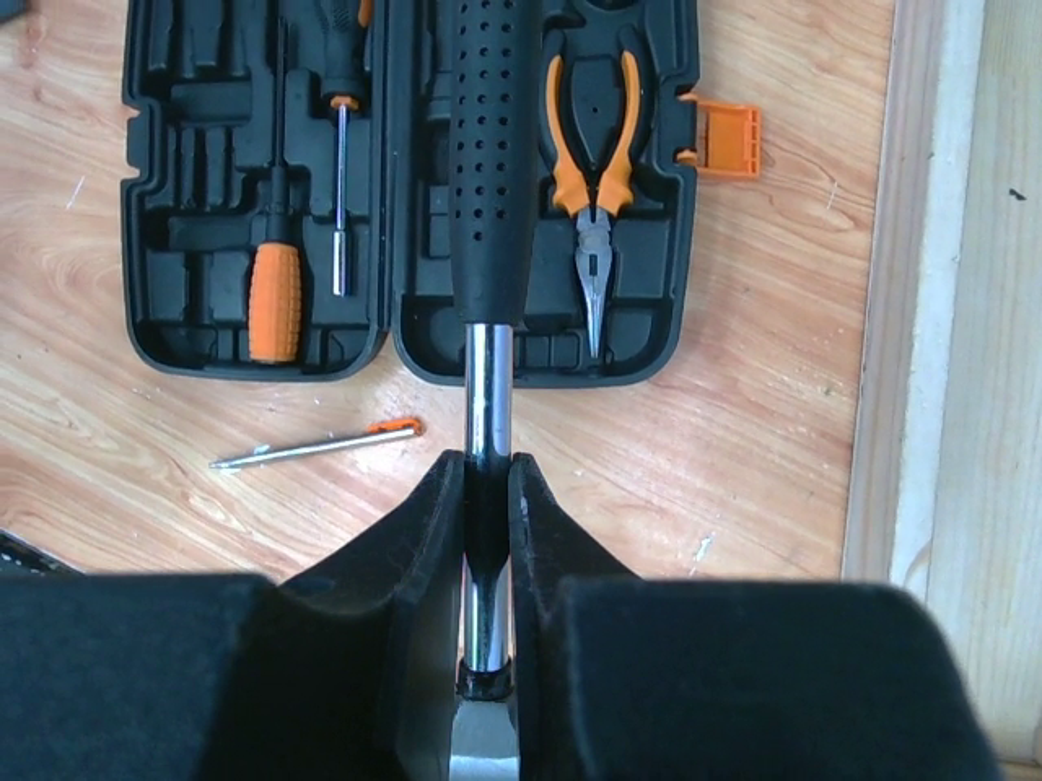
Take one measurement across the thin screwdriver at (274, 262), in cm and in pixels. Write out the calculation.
Physical size: about 14.8 cm
Endpoints: (274, 87), (274, 362)
Size in the image = 362 - 87 = 275 px
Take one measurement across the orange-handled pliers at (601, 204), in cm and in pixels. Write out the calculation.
Physical size: about 3.7 cm
Endpoints: (554, 204), (629, 204)
Size in the image = 629 - 554 = 75 px
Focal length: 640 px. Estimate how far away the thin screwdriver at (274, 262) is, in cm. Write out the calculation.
Distance from the camera = focal length * physical size / size in the image = 640 * 14.8 / 275 = 34.4 cm
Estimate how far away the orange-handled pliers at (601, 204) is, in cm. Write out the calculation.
Distance from the camera = focal length * physical size / size in the image = 640 * 3.7 / 75 = 31.6 cm
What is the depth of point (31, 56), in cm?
38.5
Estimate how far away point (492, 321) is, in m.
0.130
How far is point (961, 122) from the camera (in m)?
0.265
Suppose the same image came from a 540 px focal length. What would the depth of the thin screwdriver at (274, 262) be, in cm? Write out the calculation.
Distance from the camera = focal length * physical size / size in the image = 540 * 14.8 / 275 = 29.1 cm
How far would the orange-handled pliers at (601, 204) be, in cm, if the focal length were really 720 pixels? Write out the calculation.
Distance from the camera = focal length * physical size / size in the image = 720 * 3.7 / 75 = 35.5 cm
